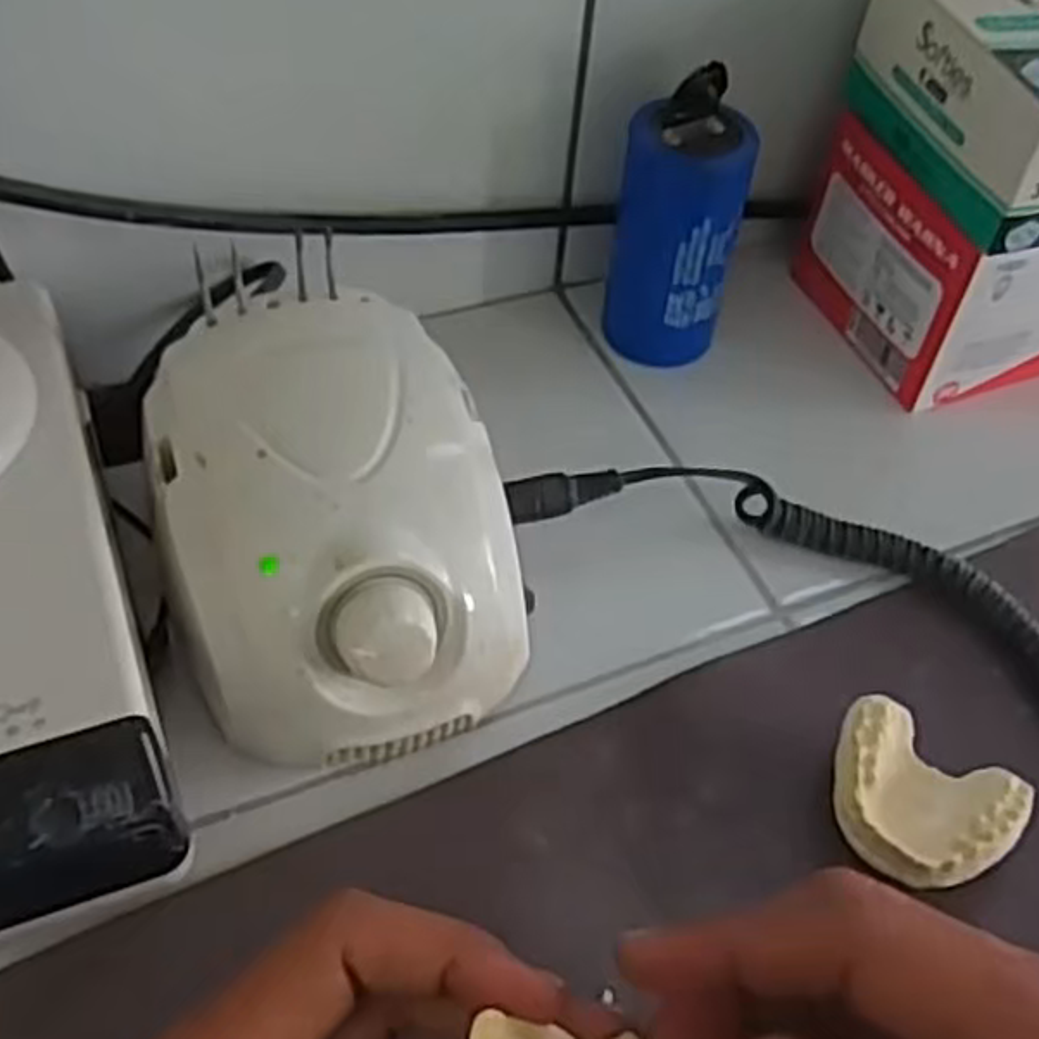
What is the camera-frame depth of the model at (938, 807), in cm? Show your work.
Edges: (840, 726), (1021, 838)
Real span across the view ≈ 6.7 cm
Span in pixels = √((1021 - 840)² + (838 - 726)²) = 213 px
Focal length ≈ 1190 px
Depth = focal length × real span / span in pixels = 1190 × 6.7 / 213 = 37.4 cm
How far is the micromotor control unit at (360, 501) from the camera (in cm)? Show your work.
Edges: (339, 296), (339, 766)
Real span across the view ≈ 15.3 cm
Span in pixels = 766 - 296 = 470 px
Depth = focal length × real span / span in pixels = 1190 × 15.3 / 470 = 38.7 cm
